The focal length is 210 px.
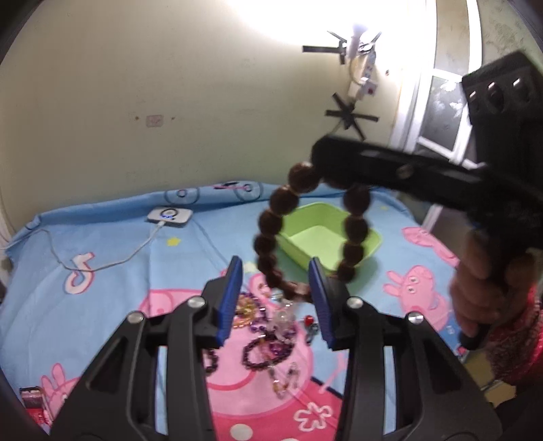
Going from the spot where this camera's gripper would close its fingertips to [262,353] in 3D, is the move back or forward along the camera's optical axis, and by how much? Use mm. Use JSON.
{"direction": "forward", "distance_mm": 89}

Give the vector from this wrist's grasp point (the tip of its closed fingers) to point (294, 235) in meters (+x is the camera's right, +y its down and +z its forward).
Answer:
(0.043, 0.008, 0.298)

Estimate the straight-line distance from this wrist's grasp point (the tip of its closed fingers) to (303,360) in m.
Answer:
0.18

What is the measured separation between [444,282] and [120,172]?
2.494 feet

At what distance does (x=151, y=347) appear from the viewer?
2.27 inches

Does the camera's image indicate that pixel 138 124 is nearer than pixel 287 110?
Yes

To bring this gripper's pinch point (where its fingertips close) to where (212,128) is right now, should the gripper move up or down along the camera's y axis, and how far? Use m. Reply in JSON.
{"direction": "up", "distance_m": 0.219}

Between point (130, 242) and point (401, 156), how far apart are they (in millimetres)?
429

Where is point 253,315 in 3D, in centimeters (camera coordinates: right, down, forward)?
(-2.9, 14.0, 26.8)

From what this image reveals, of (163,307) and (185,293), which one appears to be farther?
(185,293)

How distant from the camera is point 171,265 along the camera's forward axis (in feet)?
1.04

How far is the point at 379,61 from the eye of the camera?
45.7cm

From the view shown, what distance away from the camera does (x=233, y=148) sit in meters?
0.45

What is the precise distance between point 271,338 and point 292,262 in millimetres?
152

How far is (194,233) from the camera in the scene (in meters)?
0.39

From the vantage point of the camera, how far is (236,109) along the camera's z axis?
403 mm

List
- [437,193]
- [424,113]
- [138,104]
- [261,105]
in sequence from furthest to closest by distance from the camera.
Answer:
[424,113]
[261,105]
[138,104]
[437,193]

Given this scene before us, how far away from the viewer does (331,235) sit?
1.449ft

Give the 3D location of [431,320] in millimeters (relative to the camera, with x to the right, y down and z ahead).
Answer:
(287, 193, 263)

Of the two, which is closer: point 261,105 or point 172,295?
point 172,295

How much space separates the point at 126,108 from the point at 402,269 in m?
0.65

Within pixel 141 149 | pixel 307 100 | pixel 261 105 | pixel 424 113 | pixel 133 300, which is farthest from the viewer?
pixel 424 113

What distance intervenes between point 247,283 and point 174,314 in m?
0.26

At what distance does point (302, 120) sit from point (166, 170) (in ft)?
1.13

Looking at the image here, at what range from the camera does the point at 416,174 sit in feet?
0.21

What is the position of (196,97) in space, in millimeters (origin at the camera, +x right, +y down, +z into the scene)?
(-155, -236, 353)

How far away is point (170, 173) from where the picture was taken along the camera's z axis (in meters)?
0.42
